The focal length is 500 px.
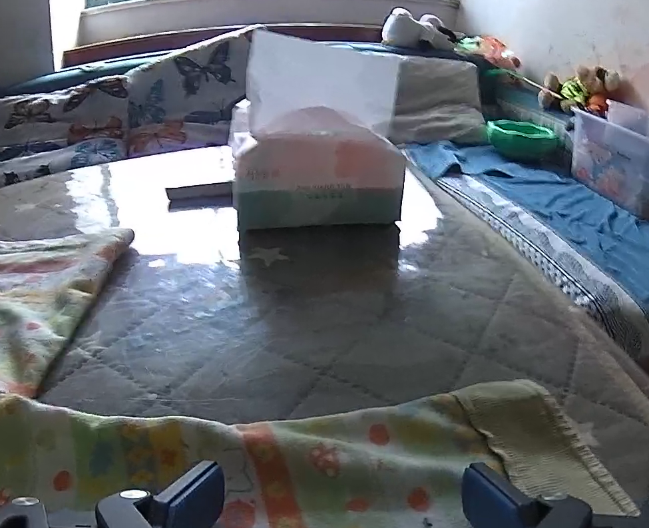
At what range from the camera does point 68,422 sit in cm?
16.8

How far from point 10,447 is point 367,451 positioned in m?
0.144

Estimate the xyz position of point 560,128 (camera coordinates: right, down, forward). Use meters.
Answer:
(0.870, -0.542, 1.667)

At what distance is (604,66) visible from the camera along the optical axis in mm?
1634

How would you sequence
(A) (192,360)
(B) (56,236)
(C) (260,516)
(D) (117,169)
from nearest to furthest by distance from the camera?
1. (C) (260,516)
2. (A) (192,360)
3. (B) (56,236)
4. (D) (117,169)

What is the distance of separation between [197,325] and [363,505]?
0.139m

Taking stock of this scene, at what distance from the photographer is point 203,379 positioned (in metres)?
0.218

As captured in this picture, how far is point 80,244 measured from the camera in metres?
0.332

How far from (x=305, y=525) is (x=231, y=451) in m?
0.041

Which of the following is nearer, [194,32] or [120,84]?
[120,84]

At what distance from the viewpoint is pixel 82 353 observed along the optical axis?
0.235 m

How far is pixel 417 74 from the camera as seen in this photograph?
191.0 centimetres

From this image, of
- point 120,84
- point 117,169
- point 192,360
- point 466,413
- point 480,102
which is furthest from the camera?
point 480,102

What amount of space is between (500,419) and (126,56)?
7.760 ft

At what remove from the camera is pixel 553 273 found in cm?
100.6

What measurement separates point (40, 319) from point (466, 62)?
2074 mm

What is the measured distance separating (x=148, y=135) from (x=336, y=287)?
1650 millimetres

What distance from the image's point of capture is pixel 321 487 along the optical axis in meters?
0.161

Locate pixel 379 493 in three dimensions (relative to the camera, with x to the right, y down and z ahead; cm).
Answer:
(1.9, 7.9, 15.8)

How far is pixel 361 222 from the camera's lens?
36.1 centimetres

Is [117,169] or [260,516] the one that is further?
[117,169]

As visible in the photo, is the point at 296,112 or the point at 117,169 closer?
the point at 296,112

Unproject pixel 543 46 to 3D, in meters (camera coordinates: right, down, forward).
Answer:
(0.978, -1.047, 1.974)
